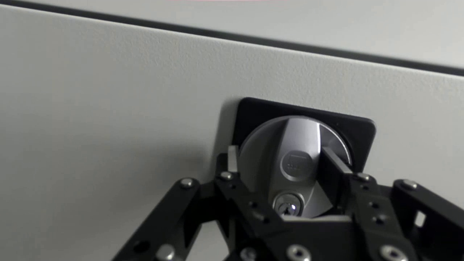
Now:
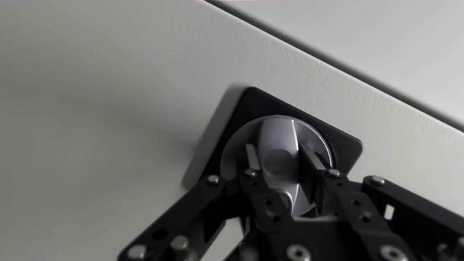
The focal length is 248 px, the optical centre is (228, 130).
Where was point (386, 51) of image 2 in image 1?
[371, 22]
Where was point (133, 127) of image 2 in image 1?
[147, 166]
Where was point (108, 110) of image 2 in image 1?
[121, 156]
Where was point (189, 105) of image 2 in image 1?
[191, 132]
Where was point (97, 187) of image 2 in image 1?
[132, 229]
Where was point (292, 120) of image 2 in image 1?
[293, 119]
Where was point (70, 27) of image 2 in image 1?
[69, 93]
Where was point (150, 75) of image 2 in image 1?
[148, 115]
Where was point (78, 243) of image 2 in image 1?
out of view
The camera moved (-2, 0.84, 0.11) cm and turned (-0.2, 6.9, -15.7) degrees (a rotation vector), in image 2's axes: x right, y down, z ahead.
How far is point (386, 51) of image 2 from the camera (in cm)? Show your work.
In image 1: (371, 22)
Lens distortion: small
Corrected for the turn = (371, 22) rotated by (0.2, -6.9, 15.7) degrees = (356, 64)
Parallax in x = 356 - 386 = -30 px
Pixels from centre = 356 - 228 = 128 px
Depth = (focal length × move right - pixels from centre × move ahead) / parallax = (248 × (-2) - 128 × 0.11) / (-30) = (-496 - 14.08) / (-30) = -510.08 / (-30) = 17.0 cm
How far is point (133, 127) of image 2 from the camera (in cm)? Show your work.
In image 1: (147, 166)
Lens distortion: small
Corrected for the turn = (147, 166) rotated by (0.2, -6.9, 15.7) degrees = (106, 138)
Parallax in x = 106 - 133 = -27 px
Pixels from centre = 106 - 228 = -122 px
Depth = (focal length × move right - pixels from centre × move ahead) / parallax = (248 × (-2) - (-122) × 0.11) / (-27) = (-496 - (-13.42)) / (-27) = -482.58 / (-27) = 17.9 cm
